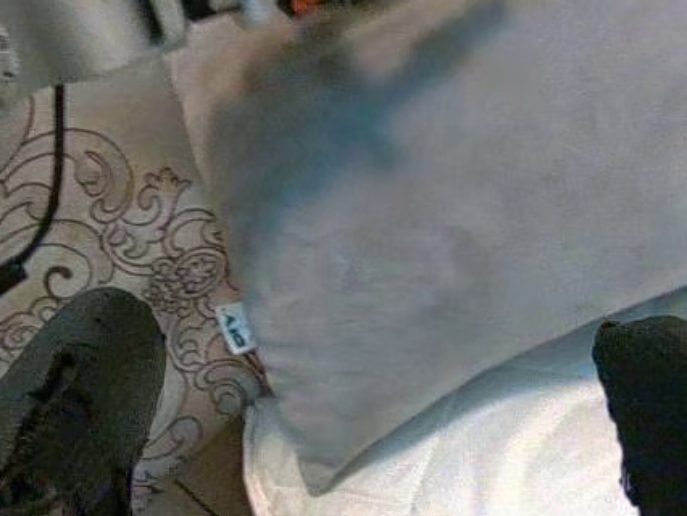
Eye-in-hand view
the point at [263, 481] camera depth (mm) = 380
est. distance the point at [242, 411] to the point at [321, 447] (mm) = 132
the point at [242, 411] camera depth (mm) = 441
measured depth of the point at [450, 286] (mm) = 295
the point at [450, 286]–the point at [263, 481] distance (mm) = 174
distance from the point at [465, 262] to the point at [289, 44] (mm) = 129
